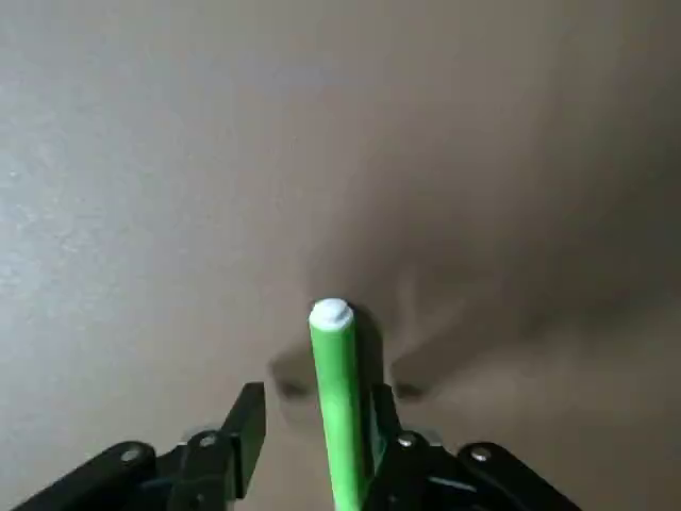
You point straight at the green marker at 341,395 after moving 8 millimeters to the right and 4 millimeters up.
